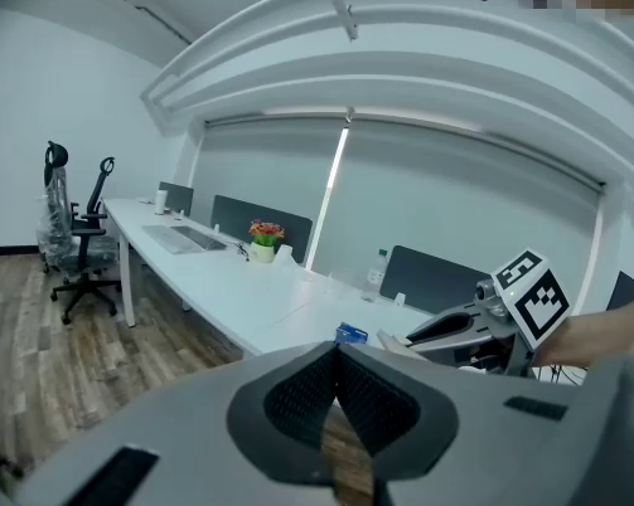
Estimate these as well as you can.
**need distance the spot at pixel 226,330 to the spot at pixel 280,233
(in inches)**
23

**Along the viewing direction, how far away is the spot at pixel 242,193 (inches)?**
62

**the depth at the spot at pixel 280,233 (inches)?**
36

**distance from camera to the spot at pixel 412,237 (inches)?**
39

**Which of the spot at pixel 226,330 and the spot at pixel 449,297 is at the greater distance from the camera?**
spot at pixel 449,297

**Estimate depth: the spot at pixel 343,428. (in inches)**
33

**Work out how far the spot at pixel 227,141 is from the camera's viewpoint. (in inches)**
66

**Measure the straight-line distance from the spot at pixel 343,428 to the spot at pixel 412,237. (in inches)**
46

